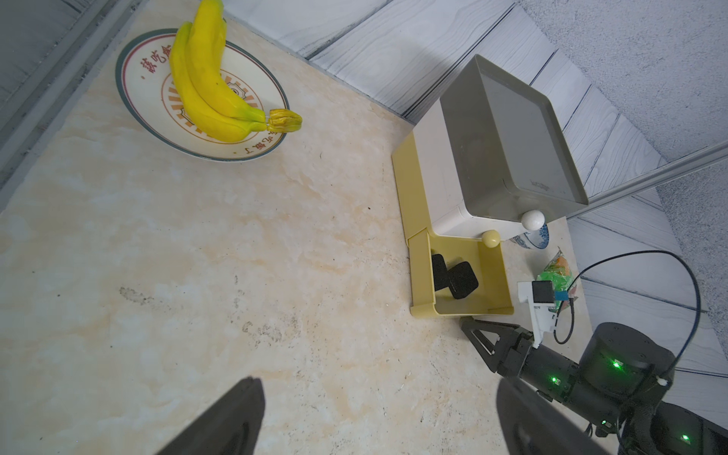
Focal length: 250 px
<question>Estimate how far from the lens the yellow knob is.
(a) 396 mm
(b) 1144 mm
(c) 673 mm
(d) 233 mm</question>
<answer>(a) 396 mm</answer>
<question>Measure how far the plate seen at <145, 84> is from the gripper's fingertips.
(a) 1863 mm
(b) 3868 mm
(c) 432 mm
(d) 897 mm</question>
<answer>(c) 432 mm</answer>
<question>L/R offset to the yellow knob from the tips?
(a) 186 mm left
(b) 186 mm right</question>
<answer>(b) 186 mm right</answer>
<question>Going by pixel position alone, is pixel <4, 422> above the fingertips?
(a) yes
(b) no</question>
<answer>(b) no</answer>
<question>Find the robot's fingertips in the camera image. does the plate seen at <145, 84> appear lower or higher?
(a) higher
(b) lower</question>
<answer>(a) higher</answer>
